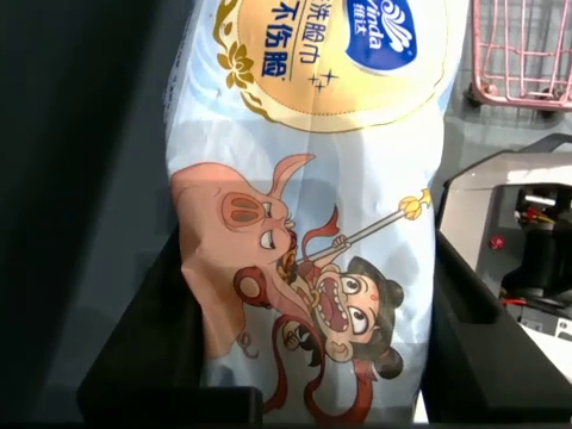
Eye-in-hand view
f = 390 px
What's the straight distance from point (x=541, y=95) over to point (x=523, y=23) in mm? Straight line: 200 mm.
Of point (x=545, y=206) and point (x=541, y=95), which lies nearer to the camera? Point (x=545, y=206) is closer to the camera.
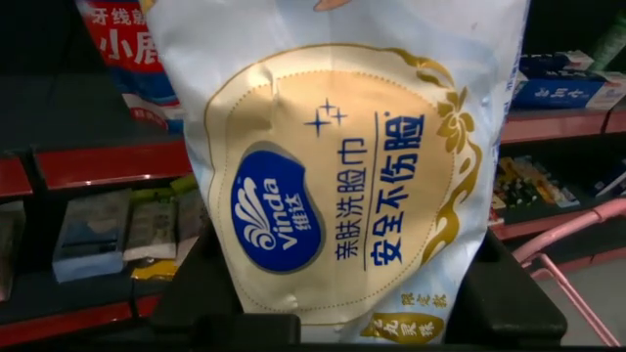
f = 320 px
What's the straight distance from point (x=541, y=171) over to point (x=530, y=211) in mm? Straight line: 180 mm.
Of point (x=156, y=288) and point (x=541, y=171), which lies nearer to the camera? Point (x=156, y=288) is closer to the camera.
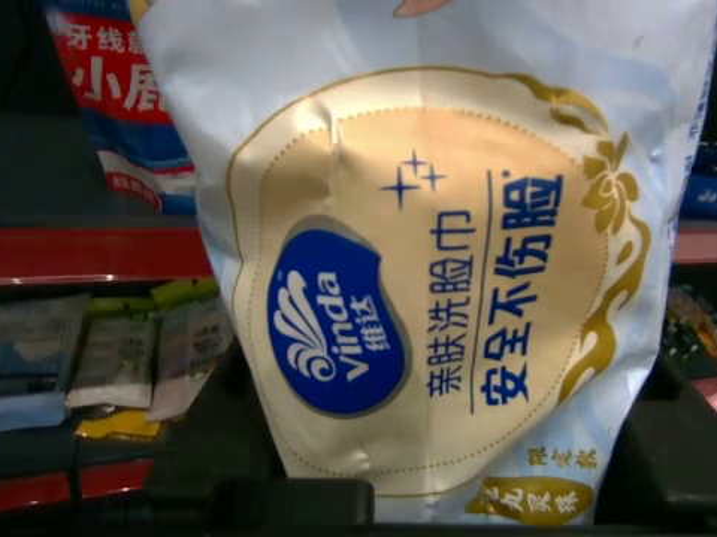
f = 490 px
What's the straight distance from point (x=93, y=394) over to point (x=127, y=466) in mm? Straight line: 104 mm.
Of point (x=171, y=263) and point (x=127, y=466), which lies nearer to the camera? Point (x=171, y=263) is closer to the camera.
